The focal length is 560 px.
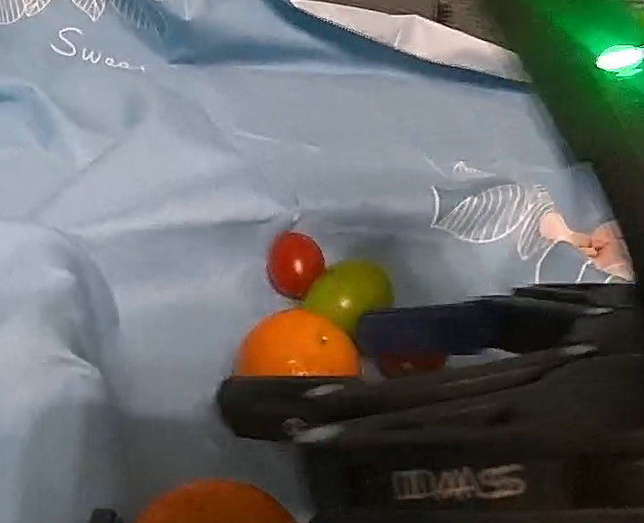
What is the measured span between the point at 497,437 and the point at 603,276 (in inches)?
9.55

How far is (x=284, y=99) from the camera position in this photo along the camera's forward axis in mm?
435

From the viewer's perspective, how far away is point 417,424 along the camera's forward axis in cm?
10.1

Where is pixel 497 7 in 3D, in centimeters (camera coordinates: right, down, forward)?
(3.4, -4.8, 9.3)

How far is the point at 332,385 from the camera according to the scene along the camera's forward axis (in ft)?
0.438

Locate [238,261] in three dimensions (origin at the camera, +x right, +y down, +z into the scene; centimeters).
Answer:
(-3.7, 0.0, 24.7)

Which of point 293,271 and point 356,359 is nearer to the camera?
point 356,359

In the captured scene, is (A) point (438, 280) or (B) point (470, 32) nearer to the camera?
(A) point (438, 280)

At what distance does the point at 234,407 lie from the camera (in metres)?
0.152

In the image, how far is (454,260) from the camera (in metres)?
0.302

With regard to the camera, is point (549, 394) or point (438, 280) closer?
point (549, 394)

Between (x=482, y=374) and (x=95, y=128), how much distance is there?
0.281m

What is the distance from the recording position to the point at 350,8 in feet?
1.696

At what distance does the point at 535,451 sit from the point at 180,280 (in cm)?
18.0

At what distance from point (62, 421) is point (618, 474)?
0.144 metres

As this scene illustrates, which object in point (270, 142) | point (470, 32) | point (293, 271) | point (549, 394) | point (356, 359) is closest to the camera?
point (549, 394)

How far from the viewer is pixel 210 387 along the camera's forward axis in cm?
20.2

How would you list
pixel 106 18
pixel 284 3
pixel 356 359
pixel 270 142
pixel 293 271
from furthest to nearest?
1. pixel 284 3
2. pixel 106 18
3. pixel 270 142
4. pixel 293 271
5. pixel 356 359

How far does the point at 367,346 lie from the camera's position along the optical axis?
0.219 m

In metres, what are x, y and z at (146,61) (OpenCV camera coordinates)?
(-0.145, -0.184, 0.453)

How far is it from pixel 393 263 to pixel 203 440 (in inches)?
5.63

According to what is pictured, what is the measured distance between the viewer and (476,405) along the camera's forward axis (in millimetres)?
101

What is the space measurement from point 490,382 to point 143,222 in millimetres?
164
